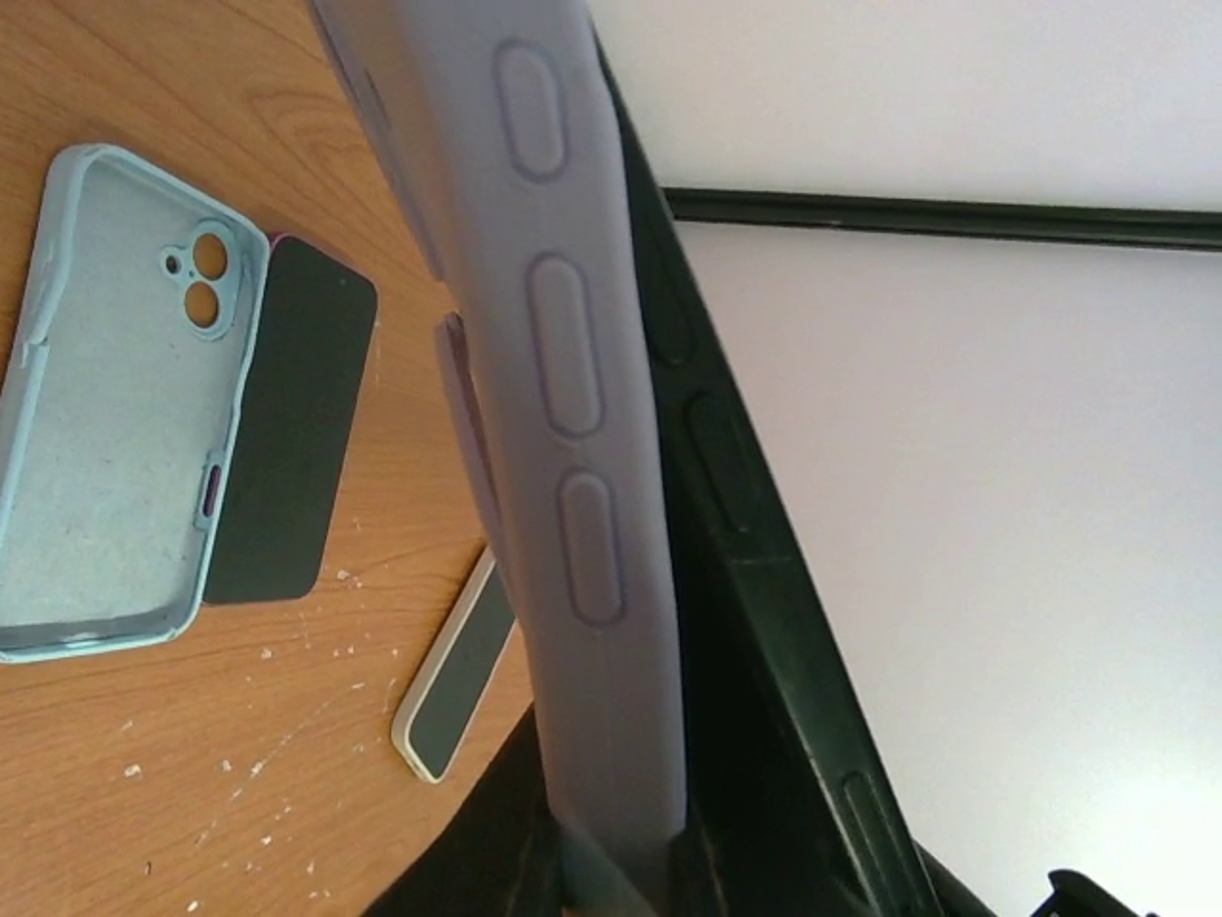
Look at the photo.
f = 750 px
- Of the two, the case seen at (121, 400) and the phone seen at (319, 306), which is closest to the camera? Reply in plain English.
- In the comparison between the case seen at (121, 400) and the phone seen at (319, 306), the closer to the camera is the case.
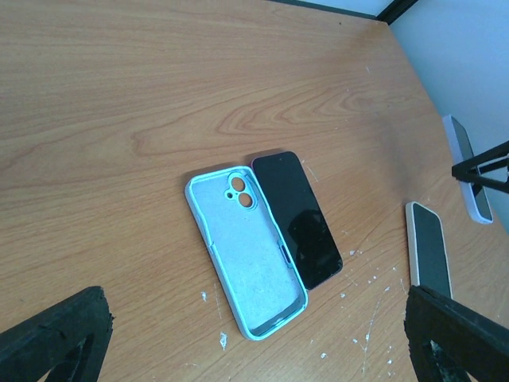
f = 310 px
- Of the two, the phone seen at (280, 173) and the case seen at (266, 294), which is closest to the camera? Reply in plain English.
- In the comparison between the phone seen at (280, 173) and the case seen at (266, 294), the closer to the camera is the case.
